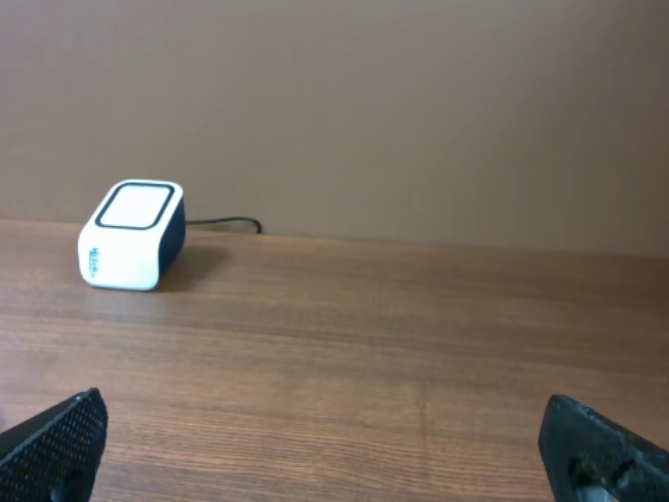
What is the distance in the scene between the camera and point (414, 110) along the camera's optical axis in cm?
56.9

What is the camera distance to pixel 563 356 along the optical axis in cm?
42.7

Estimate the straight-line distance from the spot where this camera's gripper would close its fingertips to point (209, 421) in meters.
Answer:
0.27

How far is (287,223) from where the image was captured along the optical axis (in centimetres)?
64.3

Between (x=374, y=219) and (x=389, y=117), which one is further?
(x=374, y=219)

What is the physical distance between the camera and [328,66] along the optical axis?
1.800 ft

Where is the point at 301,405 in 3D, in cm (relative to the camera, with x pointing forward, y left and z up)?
(35.0, 2.5, -11.9)

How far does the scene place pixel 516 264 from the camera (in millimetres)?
598

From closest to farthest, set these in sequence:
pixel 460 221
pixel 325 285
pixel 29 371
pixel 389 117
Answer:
pixel 29 371, pixel 325 285, pixel 389 117, pixel 460 221

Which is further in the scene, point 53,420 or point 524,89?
point 524,89

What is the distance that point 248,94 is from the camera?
566 mm

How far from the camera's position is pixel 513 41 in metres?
0.53

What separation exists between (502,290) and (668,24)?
1.167 feet

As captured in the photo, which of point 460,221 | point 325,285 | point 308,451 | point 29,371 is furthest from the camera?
point 460,221

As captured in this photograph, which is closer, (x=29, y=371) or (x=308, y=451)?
(x=308, y=451)

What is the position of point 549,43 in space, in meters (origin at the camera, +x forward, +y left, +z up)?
(0.531, -0.252, 0.242)

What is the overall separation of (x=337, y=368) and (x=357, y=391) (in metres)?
0.03

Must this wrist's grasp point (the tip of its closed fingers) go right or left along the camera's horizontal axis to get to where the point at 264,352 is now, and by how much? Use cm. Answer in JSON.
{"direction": "left", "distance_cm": 6.1}

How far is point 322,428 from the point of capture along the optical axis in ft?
1.08

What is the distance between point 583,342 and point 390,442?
0.25 meters

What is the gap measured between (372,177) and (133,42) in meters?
0.34

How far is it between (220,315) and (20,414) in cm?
18.3

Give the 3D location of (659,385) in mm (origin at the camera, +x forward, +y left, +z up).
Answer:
(396, -283, -117)

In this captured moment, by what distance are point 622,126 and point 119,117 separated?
25.35 inches

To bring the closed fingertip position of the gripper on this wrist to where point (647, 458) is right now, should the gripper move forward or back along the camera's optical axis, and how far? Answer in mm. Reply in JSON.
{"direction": "back", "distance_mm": 27}

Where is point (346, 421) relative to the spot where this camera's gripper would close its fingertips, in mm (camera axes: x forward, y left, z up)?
(243, -11, -93)

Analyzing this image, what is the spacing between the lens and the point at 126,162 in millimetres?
612
